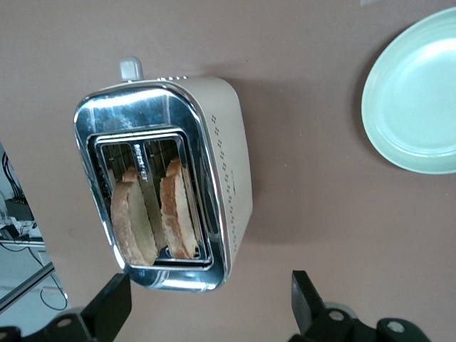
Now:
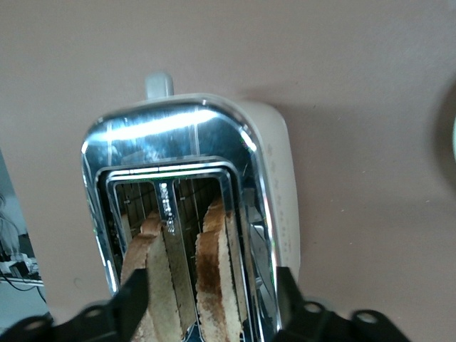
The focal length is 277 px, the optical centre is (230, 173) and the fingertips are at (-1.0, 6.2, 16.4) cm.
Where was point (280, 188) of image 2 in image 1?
[223, 146]
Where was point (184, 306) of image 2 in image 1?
[157, 232]
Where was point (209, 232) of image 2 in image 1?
[169, 177]
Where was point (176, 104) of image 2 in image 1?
[143, 87]
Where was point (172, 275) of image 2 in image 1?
[147, 210]
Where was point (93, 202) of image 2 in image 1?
[85, 160]
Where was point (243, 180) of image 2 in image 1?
[191, 141]
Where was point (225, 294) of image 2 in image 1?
[182, 218]
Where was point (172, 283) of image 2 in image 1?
[147, 216]
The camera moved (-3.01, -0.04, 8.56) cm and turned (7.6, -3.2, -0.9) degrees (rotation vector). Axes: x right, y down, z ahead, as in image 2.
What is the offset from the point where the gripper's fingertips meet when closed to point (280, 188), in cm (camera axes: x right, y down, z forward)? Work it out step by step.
Match in image 1: (223, 146)
Lens distortion: small
Corrected for the turn = (223, 146) rotated by (-7.6, 3.2, 0.9) degrees = (239, 183)
Parallax in x = 239 - 280 = -41 px
Pixels from centre = 239 - 230 = 9 px
Depth = (focal length × move right - pixels from centre × move ahead) / parallax = (277 × (-3.01) - 9 × 8.56) / (-41) = (-833.77 - 77.04) / (-41) = -910.81 / (-41) = 22.2 cm
Right of the camera = (x - centre x) × depth / focal length = (280 - 230) × 22.2 / 277 = 4.0 cm
Down from the camera = (y - centre y) × depth / focal length = (188 - 173) × 22.2 / 277 = 1.2 cm
From the fingertips = (right, down, depth) - fingertips = (4.0, 1.2, 22.2) - (-1.0, 6.2, 16.4) = (5.0, -5.0, 5.8) cm
Between the fingers? no
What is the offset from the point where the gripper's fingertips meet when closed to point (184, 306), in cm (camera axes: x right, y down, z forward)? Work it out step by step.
Match in image 1: (157, 232)
Lens distortion: small
Corrected for the turn = (157, 232) rotated by (-7.6, 3.2, 0.9) degrees = (170, 270)
Parallax in y = 270 - 306 = -36 px
Pixels from centre = 270 - 173 = 97 px
Depth = (focal length × move down - pixels from centre × move ahead) / parallax = (277 × (-0.04) - 97 × 8.56) / (-36) = (-11.08 - 830.32) / (-36) = -841.4 / (-36) = 23.4 cm
Right of the camera = (x - centre x) × depth / focal length = (184 - 230) × 23.4 / 277 = -3.9 cm
Down from the camera = (y - centre y) × depth / focal length = (306 - 173) × 23.4 / 277 = 11.2 cm
From the fingertips = (right, down, depth) - fingertips = (-3.9, 11.2, 23.4) - (-1.0, 6.2, 16.4) = (-2.9, 5.0, 7.0) cm
Between the fingers? no
